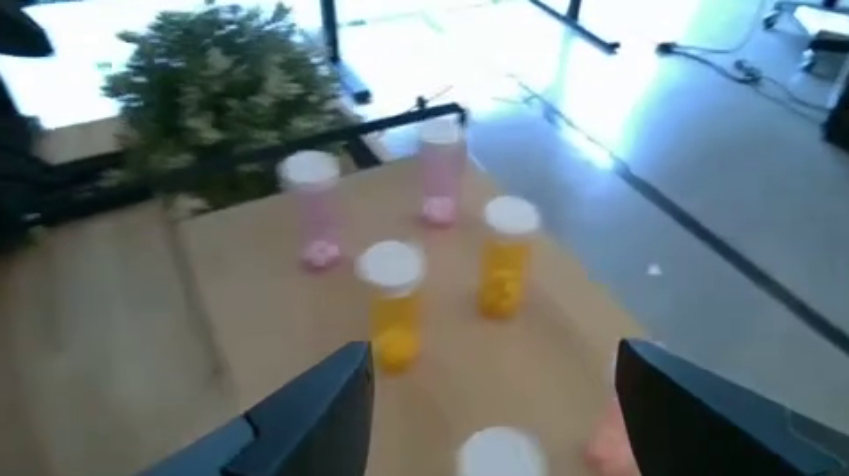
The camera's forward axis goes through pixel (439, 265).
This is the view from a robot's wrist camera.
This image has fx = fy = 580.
Report the 3D vector pointing from the gripper's fingertips to the pink white-capped bottle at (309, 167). Axes: x right, y down, z forward. Units: cm.
Answer:
(-8.0, -6.7, 17.7)
